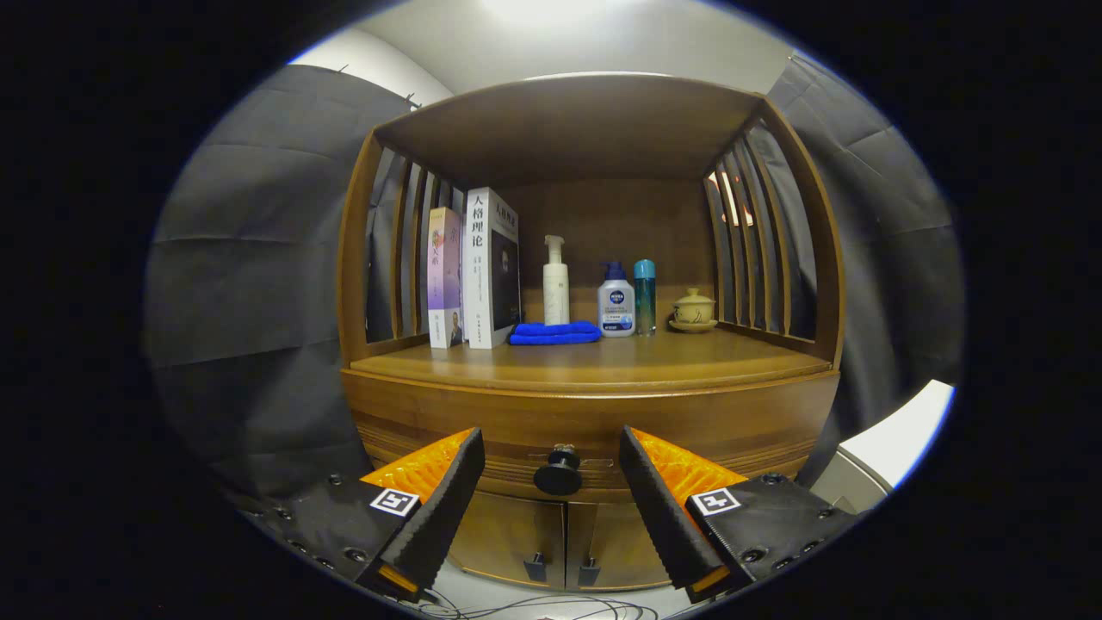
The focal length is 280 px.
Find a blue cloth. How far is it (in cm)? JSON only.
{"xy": [575, 332], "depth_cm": 40.8}
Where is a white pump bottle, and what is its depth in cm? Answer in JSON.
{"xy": [556, 282], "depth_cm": 45.8}
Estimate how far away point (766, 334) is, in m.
0.315
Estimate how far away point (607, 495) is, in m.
0.193
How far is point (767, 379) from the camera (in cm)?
20.0
